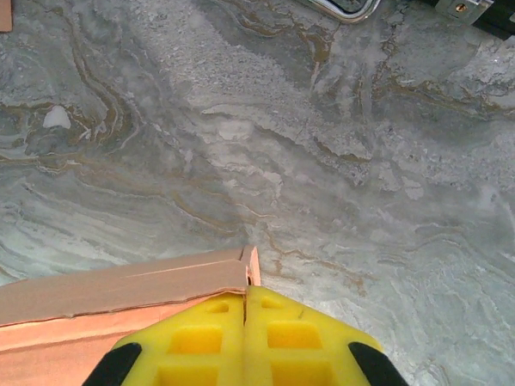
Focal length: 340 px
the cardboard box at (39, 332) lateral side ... Left.
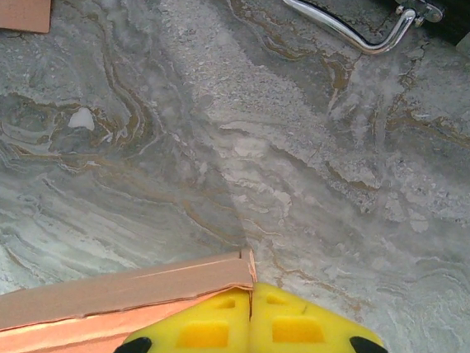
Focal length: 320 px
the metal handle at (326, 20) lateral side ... Right.
